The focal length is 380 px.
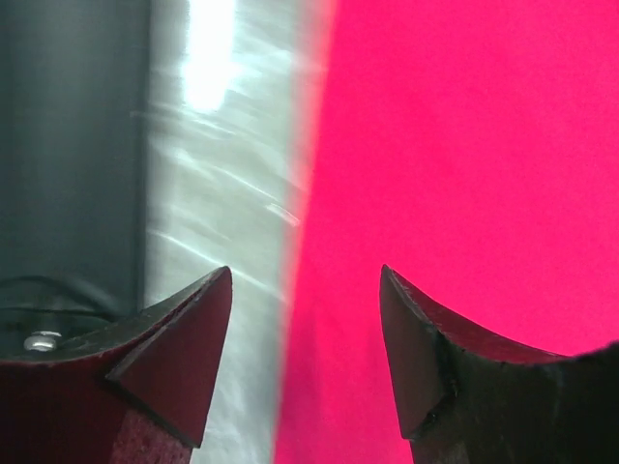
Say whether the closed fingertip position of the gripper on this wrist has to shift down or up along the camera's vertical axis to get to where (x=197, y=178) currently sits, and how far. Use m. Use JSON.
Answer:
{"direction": "up", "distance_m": 0.049}

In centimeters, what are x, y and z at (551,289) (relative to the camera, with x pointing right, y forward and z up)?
(15.2, 24.4, -3.8)

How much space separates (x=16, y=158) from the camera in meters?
0.210

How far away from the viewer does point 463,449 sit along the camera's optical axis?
6.9 cm

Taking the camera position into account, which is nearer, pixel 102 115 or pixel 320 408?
pixel 102 115

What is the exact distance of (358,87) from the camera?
0.220m

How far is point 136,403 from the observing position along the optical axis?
0.073m

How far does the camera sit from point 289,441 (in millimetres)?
243

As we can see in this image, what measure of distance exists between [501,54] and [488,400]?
22.9 cm

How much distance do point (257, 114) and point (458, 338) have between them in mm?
179

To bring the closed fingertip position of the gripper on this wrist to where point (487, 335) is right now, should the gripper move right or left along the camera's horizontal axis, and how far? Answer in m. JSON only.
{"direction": "right", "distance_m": 0.043}

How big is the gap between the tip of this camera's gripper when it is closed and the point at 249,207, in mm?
91

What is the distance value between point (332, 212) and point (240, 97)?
0.085 m

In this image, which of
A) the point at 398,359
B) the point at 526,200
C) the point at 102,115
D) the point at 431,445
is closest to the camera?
the point at 431,445

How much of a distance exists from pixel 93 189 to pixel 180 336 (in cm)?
16.1

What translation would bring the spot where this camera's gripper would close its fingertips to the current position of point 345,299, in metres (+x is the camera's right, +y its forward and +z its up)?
(0.023, 0.085, -0.024)

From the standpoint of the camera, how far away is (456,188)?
9.11 inches

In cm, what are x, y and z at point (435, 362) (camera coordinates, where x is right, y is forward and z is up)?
(2.4, 7.6, -2.7)

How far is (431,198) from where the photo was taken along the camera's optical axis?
231 millimetres

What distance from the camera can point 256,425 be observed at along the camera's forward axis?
244 mm

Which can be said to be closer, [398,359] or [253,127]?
[398,359]

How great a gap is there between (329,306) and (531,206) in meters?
0.141

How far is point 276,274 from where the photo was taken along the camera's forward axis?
23.3cm

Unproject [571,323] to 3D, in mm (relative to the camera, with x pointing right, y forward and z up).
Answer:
(167, 248, -61)

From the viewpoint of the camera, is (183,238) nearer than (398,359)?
No

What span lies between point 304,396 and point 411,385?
0.160 metres

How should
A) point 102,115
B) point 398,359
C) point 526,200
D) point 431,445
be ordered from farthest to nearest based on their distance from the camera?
point 526,200, point 102,115, point 398,359, point 431,445
